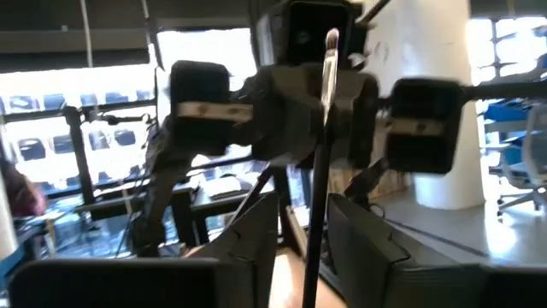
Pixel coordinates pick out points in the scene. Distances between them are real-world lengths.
The point at <508, 251> and the point at <439, 21> are 2.21 m apart.
The range from the camera to the point at <155, 234> is 0.64 m.
Between the point at <155, 234> and the point at <344, 256>, the distance is 0.64 m.
From the look of it, the point at <532, 221> is 2.50 m from the camera.
The distance from the camera to the point at <508, 251> is 2.08 m.
From the look of it, the point at <344, 256> is 0.08 m from the camera.
Measured from the camera, the point at <92, 210> is 1.07 m away.
The 3D distance between the point at <392, 215> and the point at <92, 210> comes to 3.07 m.
